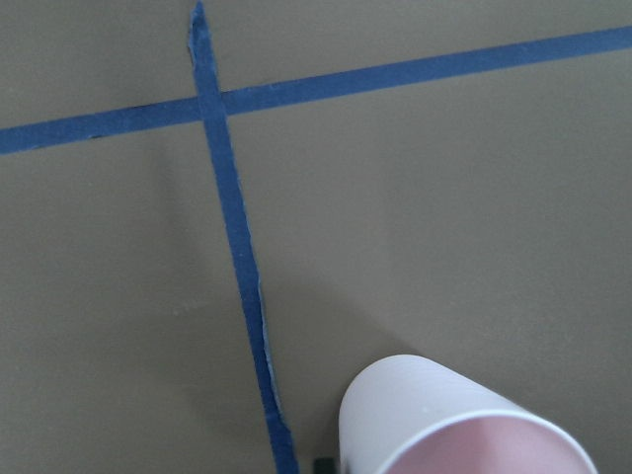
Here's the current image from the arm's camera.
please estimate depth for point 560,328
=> 21.8 cm
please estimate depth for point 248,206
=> 19.6 cm
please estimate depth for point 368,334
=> 20.7 cm
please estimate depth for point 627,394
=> 22.6 cm
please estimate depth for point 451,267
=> 20.9 cm
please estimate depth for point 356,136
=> 19.9 cm
